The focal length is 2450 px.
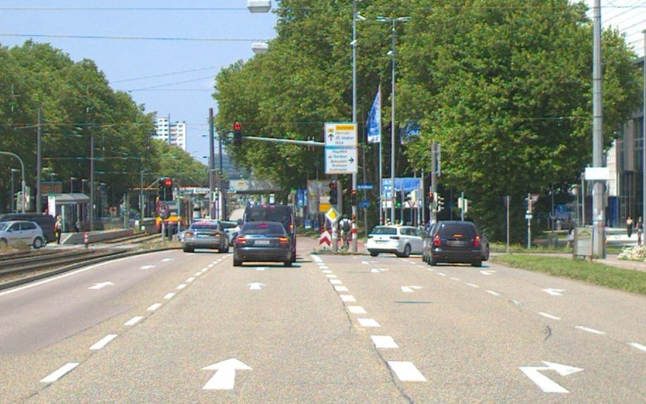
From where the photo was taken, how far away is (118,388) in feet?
69.3

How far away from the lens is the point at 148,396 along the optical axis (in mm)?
20183

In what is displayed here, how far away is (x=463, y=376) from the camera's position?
75.8 feet

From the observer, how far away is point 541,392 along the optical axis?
67.9 feet

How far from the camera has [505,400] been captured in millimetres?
19700

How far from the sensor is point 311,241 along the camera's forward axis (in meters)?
76.3

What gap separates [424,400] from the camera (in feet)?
64.4

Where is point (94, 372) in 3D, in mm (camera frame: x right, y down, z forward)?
(-2172, 1606, 23310)

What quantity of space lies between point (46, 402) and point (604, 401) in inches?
176

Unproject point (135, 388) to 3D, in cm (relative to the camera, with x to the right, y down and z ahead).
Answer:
(-162, 160, 2114)

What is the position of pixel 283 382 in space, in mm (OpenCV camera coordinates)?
(-360, 1607, 22038)

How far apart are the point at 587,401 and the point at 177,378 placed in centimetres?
434

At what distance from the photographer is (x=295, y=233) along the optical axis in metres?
76.3

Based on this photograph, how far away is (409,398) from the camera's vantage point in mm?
20006
